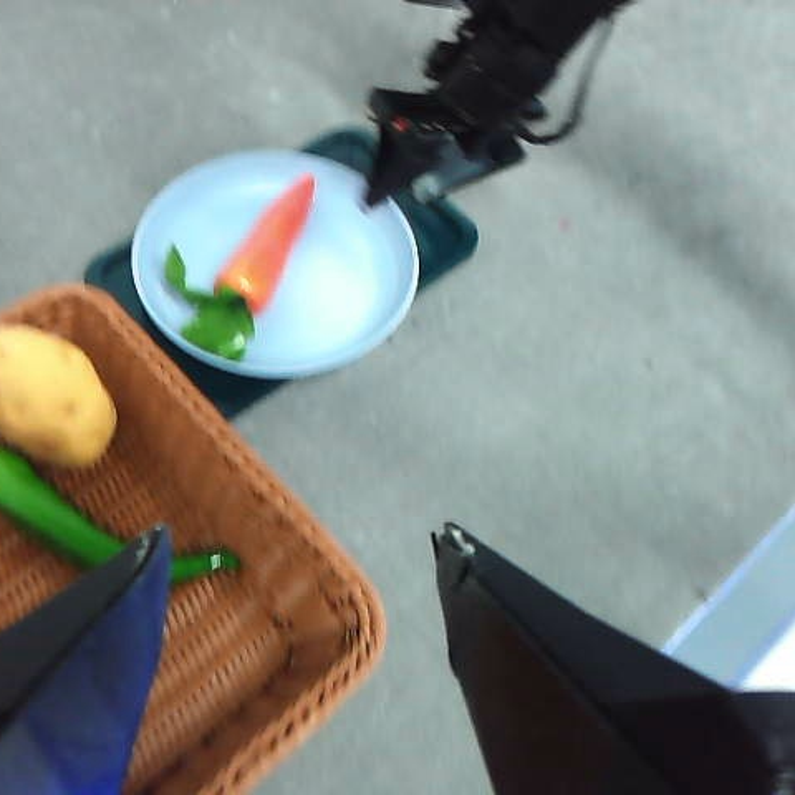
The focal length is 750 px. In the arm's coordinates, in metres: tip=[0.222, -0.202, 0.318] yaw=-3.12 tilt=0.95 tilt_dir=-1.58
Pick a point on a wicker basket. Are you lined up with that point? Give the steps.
Wicker basket: pixel (269, 641)
Spot straight below the gripper: (285, 785)
Error right in the picture: about -0.010 m
Error up in the picture: about 0.070 m
Picture right, in the arm's axes = (cos(yaw), sin(yaw)) = (cos(-3.12), sin(-3.12)) = (-1.000, -0.022)
Picture up, in the arm's axes = (-sin(yaw), cos(yaw)) = (0.022, -1.000)
Move = error right * picture right + error up * picture up = -0.010 * (-1.000, -0.022) + 0.070 * (0.022, -1.000) = (0.012, -0.070) m
Target = tip + move = (0.222, -0.202) + (0.012, -0.070) = (0.234, -0.272) m
Distance to move = sqrt(0.012^2 + (-0.070)^2) = 0.071 m
Lined up (within 0.02 m)? 0.071 >= 0.02, so no
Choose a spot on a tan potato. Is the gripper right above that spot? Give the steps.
Tan potato: pixel (33, 381)
Spot straight below the gripper: (285, 785)
Error right in the picture: about -0.141 m
Error up in the picture: about 0.188 m
Picture right, in the arm's axes = (cos(yaw), sin(yaw)) = (cos(-3.12), sin(-3.12)) = (-1.000, -0.022)
Picture up, in the arm's axes = (-sin(yaw), cos(yaw)) = (0.022, -1.000)
Move = error right * picture right + error up * picture up = -0.141 * (-1.000, -0.022) + 0.188 * (0.022, -1.000) = (0.145, -0.185) m
Target = tip + move = (0.222, -0.202) + (0.145, -0.185) = (0.367, -0.387) m
Distance to move = sqrt(0.145^2 + (-0.185)^2) = 0.235 m
Lined up (within 0.02 m)? 0.235 >= 0.02, so no
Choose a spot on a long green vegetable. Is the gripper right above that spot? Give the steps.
Long green vegetable: pixel (0, 472)
Spot straight below the gripper: (285, 785)
Error right in the picture: about -0.163 m
Error up in the picture: about 0.152 m
Picture right, in the arm's axes = (cos(yaw), sin(yaw)) = (cos(-3.12), sin(-3.12)) = (-1.000, -0.022)
Picture up, in the arm's axes = (-sin(yaw), cos(yaw)) = (0.022, -1.000)
Move = error right * picture right + error up * picture up = -0.163 * (-1.000, -0.022) + 0.152 * (0.022, -1.000) = (0.166, -0.148) m
Target = tip + move = (0.222, -0.202) + (0.166, -0.148) = (0.388, -0.350) m
Distance to move = sqrt(0.166^2 + (-0.148)^2) = 0.222 m
Lined up (within 0.02 m)? 0.222 >= 0.02, so no
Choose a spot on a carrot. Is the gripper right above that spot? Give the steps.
Carrot: pixel (254, 269)
Spot straight below the gripper: (285, 785)
Error right in the picture: about -0.025 m
Error up in the picture: about 0.314 m
Picture right, in the arm's axes = (cos(yaw), sin(yaw)) = (cos(-3.12), sin(-3.12)) = (-1.000, -0.022)
Picture up, in the arm's axes = (-sin(yaw), cos(yaw)) = (0.022, -1.000)
Move = error right * picture right + error up * picture up = -0.025 * (-1.000, -0.022) + 0.314 * (0.022, -1.000) = (0.032, -0.313) m
Target = tip + move = (0.222, -0.202) + (0.032, -0.313) = (0.254, -0.515) m
Distance to move = sqrt(0.032^2 + (-0.313)^2) = 0.315 m
Lined up (within 0.02 m)? 0.315 >= 0.02, so no
